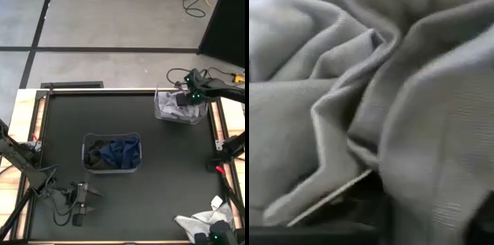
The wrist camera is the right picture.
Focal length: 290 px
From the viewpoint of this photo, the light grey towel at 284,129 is 4 in away.
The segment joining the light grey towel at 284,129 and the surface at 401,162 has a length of 2 in.
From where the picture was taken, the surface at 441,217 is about 3 in away.
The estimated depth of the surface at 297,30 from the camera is 5 in.
